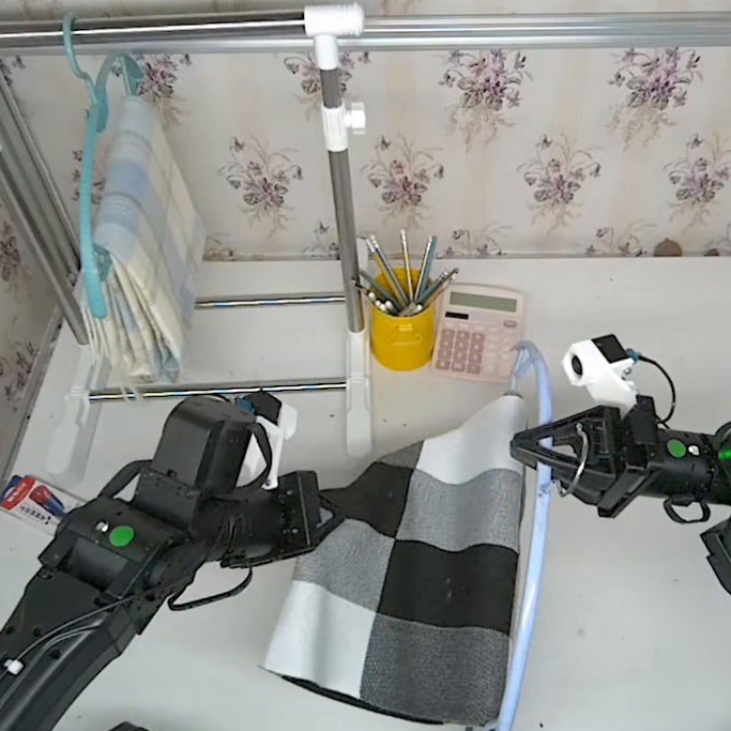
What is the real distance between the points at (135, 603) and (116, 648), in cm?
2.9
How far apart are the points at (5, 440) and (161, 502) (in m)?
0.638
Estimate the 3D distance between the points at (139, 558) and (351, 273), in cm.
53.5
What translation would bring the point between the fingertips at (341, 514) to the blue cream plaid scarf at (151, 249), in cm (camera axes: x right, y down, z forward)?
-21.7, -26.3, 10.2
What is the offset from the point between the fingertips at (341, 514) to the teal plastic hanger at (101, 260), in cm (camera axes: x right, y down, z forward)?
-24.1, -24.5, 2.7
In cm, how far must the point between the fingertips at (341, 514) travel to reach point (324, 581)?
7.0
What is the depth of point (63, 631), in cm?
46.6
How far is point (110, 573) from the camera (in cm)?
49.6
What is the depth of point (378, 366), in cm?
109.7
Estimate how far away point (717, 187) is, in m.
1.192
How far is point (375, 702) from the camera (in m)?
0.698
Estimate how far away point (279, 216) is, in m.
1.216
